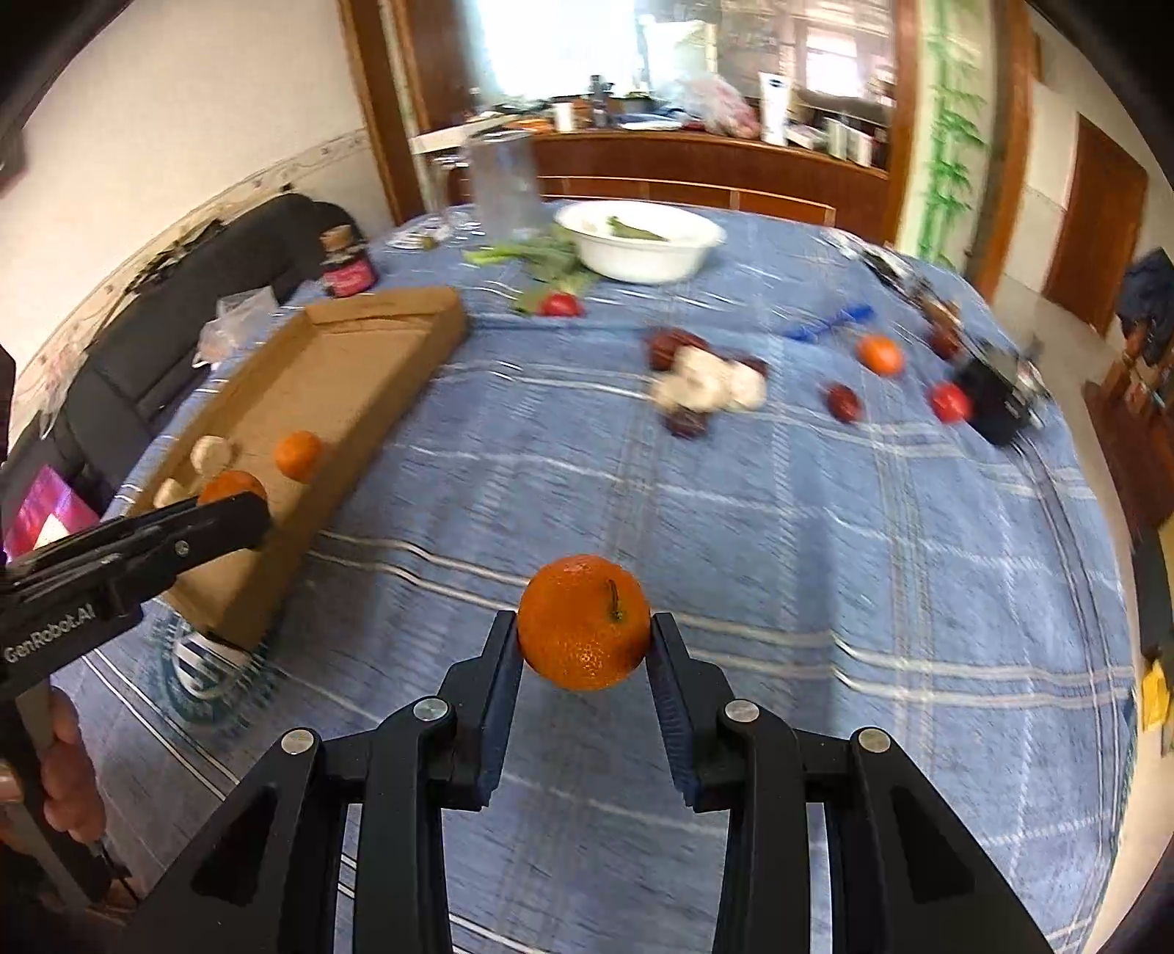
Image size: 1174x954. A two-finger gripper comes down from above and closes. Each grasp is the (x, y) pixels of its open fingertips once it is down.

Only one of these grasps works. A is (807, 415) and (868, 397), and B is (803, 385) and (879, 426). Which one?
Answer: B

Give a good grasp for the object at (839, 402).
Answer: [[806, 385], [875, 429]]

